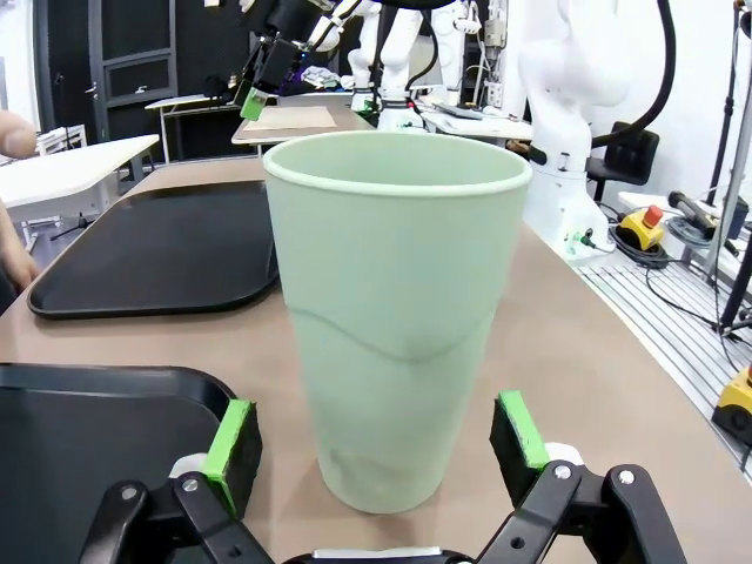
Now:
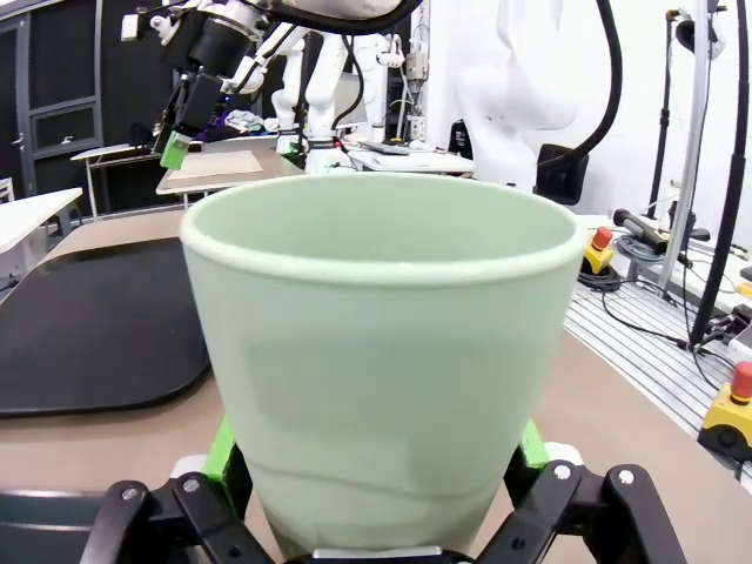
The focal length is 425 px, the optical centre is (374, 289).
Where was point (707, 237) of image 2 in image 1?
out of view
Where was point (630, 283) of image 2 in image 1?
[677, 264]
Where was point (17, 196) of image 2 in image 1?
[89, 142]
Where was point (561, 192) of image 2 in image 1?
[630, 170]
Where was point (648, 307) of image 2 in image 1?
[690, 288]
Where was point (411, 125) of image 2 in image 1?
[488, 90]
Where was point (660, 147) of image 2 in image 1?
[724, 135]
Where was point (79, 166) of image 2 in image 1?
[153, 115]
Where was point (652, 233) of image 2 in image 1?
[703, 217]
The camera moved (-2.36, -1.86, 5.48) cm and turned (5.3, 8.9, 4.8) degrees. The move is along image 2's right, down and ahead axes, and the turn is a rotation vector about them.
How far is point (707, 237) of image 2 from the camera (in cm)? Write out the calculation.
In image 1: out of view, so can't triangulate
Estimated depth ≈ 103.4 cm
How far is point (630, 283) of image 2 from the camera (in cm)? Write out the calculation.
In image 1: (677, 264)
Lens distortion: too large to triangulate
Estimated depth ≈ 82.6 cm
